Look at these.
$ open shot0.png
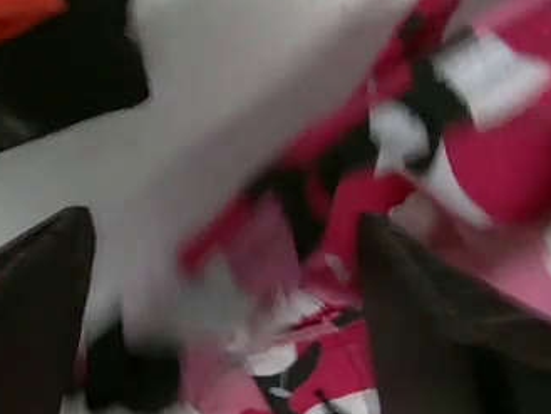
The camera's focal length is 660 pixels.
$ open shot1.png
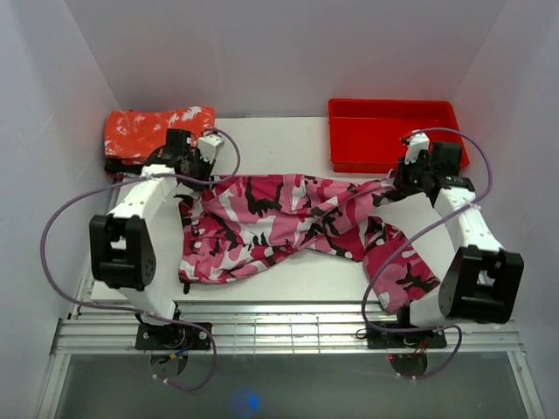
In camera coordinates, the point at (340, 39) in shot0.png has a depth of 0.240 metres.
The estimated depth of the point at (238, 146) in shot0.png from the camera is 0.252 metres.
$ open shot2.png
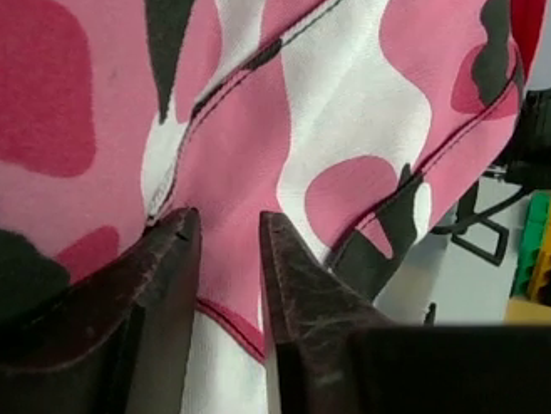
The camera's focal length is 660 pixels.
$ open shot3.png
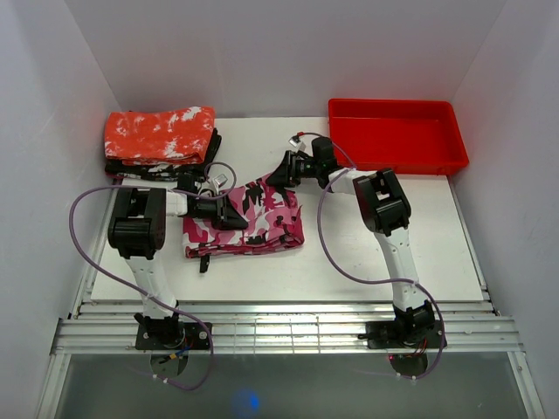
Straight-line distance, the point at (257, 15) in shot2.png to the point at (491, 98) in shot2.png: 0.114 metres.
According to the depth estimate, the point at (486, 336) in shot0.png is 0.080 metres from the camera.
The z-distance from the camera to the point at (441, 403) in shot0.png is 0.087 metres.
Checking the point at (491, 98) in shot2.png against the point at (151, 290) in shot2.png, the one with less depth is the point at (151, 290) in shot2.png.
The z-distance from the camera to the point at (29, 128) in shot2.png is 0.080 metres.
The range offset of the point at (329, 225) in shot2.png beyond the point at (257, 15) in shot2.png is 0.050 metres.
